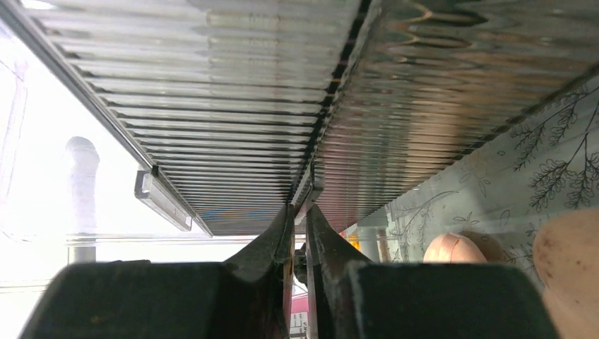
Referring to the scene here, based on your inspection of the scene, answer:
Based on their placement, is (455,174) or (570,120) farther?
(455,174)

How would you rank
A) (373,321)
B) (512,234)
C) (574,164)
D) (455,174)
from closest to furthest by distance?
1. (373,321)
2. (574,164)
3. (512,234)
4. (455,174)

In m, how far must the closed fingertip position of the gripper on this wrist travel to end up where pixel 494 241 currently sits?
0.10

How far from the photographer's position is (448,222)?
0.20 metres

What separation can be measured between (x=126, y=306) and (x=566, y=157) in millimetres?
158

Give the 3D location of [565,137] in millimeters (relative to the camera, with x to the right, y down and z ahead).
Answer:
(108, -15, 124)

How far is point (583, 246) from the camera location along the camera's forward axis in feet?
0.26

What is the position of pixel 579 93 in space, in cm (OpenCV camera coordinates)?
(10.9, -3.1, 11.9)

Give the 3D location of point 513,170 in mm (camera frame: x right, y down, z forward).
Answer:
(104, -1, 149)

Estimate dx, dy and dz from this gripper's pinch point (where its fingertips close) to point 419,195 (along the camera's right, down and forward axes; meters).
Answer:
(0.090, -0.001, 0.083)

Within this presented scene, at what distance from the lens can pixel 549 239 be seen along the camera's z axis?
0.09 meters

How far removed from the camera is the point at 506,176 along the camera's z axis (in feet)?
0.50

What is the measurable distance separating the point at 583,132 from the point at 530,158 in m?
0.02

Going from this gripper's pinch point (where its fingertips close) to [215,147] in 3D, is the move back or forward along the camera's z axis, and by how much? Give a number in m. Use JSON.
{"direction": "back", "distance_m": 0.063}

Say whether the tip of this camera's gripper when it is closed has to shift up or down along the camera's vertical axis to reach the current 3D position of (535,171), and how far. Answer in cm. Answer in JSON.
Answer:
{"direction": "up", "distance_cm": 1.9}

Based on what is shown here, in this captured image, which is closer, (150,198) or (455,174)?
(150,198)

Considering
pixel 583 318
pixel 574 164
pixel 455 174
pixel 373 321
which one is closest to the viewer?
pixel 373 321

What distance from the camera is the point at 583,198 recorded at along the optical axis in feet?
0.39

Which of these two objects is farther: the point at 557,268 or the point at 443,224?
the point at 443,224

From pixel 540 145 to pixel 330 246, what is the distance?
4.44 inches

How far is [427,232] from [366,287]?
21.2cm

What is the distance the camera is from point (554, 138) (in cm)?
12.9

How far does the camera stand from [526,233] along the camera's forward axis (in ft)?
0.47

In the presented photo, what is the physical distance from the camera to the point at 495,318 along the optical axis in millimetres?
30

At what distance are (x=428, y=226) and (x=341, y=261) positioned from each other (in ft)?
0.55

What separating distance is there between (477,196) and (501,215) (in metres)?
0.02

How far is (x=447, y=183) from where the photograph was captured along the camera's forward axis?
0.20 metres
